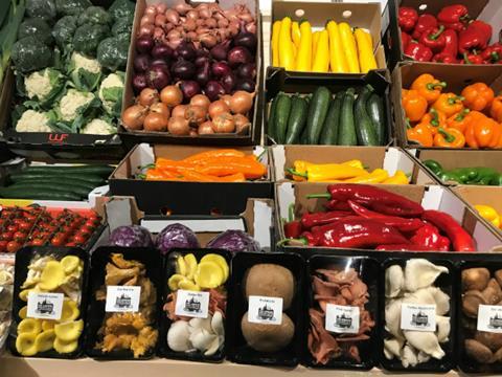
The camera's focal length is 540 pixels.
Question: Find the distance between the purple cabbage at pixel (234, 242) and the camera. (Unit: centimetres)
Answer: It's 119.8 centimetres away.

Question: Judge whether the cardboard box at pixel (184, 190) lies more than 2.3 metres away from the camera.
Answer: Nope

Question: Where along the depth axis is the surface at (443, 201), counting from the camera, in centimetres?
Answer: It's roughly 133.7 centimetres from the lens.

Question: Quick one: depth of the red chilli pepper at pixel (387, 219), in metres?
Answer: Approximately 1.268 metres.

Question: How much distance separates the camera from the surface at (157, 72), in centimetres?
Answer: It's about 163.9 centimetres away.

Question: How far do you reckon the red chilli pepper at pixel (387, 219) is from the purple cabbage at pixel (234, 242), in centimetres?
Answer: I'd say 36.7 centimetres.

